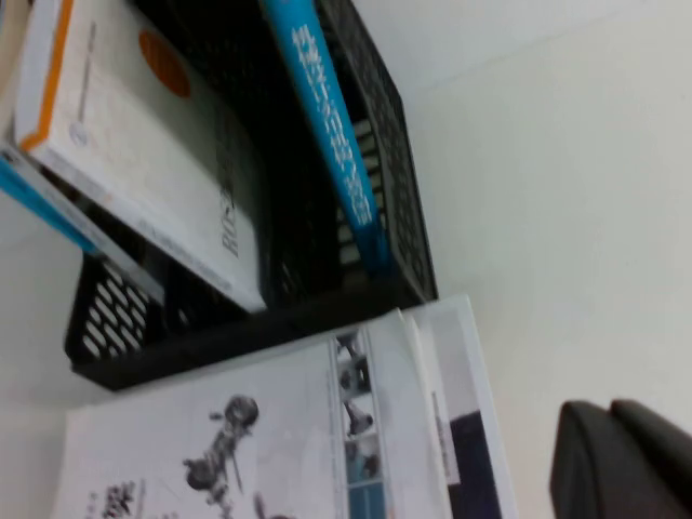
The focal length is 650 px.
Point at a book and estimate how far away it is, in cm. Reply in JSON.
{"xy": [114, 112], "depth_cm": 36.6}
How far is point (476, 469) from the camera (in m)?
0.361
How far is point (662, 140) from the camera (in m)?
0.472
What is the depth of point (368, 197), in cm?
40.2
